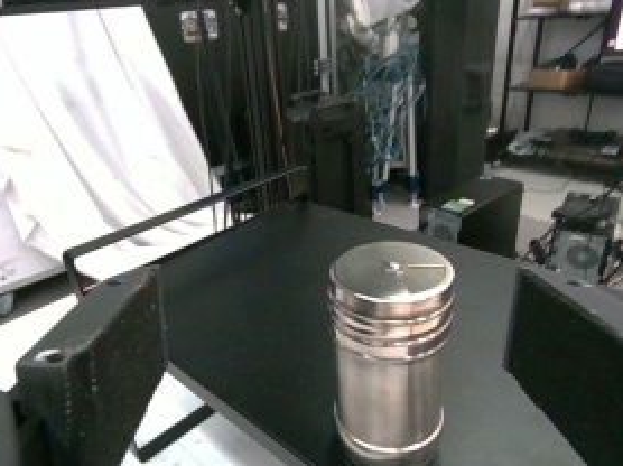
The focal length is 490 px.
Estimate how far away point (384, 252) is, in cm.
17.1
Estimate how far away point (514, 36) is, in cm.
272.2
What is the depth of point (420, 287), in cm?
14.9
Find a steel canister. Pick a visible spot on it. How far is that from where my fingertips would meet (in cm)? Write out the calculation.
Where the fingertips would meet: at (329, 296), depth ~ 11.2 cm
Steel canister: at (391, 276), depth ~ 15.5 cm
Forward = object depth - fingertip depth = 15.5 - 11.2 = 4.3 cm
Right of the fingertips ~ 2.3 cm
Down from the fingertips ~ -0.4 cm
Total distance = sqrt(forward**2 + right**2 + down**2) = sqrt(4.3**2 + 2.3**2 + (-0.4)**2) = 4.9 cm
